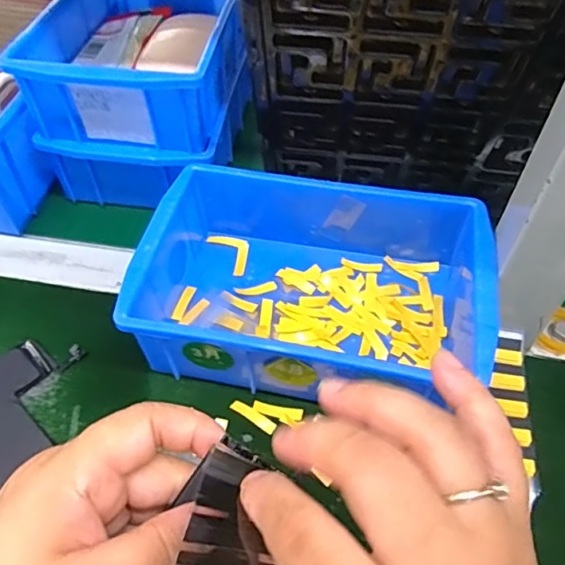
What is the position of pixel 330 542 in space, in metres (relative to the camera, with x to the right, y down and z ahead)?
(0.013, 0.069, 0.144)

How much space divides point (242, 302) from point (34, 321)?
13.9cm

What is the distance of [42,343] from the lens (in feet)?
1.142

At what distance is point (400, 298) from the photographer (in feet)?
1.177

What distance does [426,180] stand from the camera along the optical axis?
15.54 inches

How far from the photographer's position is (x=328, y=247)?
387 mm

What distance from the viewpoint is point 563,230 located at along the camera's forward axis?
267mm

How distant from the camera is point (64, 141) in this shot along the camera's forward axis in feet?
1.256

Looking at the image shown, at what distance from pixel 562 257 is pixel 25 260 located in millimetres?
349

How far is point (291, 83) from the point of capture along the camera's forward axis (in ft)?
1.046

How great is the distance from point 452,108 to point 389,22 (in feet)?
0.232

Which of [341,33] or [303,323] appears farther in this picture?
[303,323]

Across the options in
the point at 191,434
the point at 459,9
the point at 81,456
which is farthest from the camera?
the point at 459,9

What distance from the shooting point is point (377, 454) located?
5.85 inches

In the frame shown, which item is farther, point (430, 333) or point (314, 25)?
point (430, 333)

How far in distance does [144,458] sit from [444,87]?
246 millimetres

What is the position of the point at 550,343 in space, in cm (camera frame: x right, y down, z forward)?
(17.1, 3.9, 34.6)

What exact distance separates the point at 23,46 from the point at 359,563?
369mm

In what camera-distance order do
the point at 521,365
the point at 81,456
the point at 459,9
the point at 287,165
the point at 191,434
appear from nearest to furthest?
the point at 81,456 → the point at 191,434 → the point at 459,9 → the point at 521,365 → the point at 287,165

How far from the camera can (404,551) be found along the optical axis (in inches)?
5.37

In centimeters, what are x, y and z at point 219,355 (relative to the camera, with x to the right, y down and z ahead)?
(-3.6, 4.1, 30.5)

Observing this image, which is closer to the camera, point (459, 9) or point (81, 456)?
point (81, 456)
